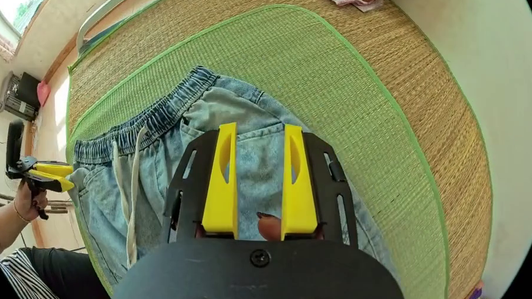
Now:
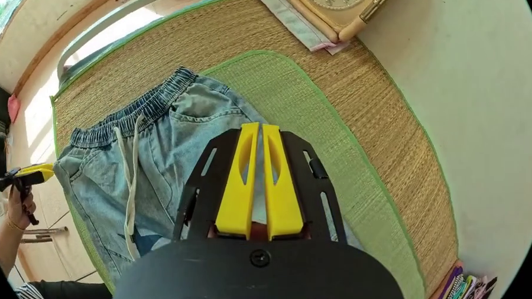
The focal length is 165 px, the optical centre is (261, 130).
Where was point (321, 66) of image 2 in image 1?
[351, 21]
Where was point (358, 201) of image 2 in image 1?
[400, 191]
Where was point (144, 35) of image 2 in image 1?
[159, 3]
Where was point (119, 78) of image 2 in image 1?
[131, 42]
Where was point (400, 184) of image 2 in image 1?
[449, 177]
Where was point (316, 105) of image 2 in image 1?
[346, 60]
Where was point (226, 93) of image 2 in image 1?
moved
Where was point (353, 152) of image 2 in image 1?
[396, 123]
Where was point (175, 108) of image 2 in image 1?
moved
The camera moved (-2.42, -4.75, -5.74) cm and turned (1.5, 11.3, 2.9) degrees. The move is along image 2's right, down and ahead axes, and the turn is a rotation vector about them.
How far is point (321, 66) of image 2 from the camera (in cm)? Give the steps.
In image 1: (351, 21)
Lens distortion: too large to triangulate
Depth ≈ 28.5 cm
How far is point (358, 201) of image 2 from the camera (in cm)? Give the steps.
In image 1: (400, 191)
Lens distortion: too large to triangulate
Depth ≈ 22.5 cm
